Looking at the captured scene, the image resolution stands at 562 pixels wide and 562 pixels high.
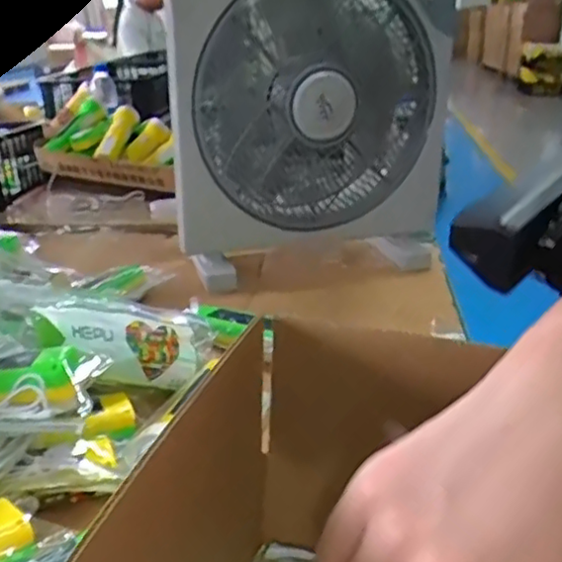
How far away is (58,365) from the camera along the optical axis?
460 mm

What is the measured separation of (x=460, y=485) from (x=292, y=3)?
2.445 feet

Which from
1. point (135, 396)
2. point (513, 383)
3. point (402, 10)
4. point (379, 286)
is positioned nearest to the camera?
point (513, 383)

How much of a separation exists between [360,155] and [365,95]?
0.080m

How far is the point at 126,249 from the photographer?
1.063 meters

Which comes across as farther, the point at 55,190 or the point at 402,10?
the point at 55,190

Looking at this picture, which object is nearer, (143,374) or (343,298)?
(143,374)

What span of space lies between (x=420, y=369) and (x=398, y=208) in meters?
0.651

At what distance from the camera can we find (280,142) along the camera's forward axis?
0.825 metres

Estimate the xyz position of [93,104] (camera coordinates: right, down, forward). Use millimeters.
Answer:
(-388, -364, 1378)

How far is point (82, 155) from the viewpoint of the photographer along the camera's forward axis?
50.22 inches

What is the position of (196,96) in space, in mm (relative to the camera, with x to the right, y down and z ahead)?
(-99, -214, 784)

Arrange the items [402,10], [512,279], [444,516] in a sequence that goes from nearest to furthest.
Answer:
[444,516], [512,279], [402,10]

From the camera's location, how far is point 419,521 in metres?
0.205

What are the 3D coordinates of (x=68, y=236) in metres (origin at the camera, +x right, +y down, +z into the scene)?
(-0.343, -0.071, 1.065)

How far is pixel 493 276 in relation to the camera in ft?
0.858

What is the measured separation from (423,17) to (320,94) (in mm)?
149

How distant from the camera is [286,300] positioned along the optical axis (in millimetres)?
847

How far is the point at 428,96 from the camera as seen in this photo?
2.753 ft

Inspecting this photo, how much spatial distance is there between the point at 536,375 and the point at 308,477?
0.535 ft

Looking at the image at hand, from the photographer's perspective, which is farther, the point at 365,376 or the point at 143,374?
the point at 143,374

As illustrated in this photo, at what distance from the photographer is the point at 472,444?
0.216 m

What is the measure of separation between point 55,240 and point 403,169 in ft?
1.789
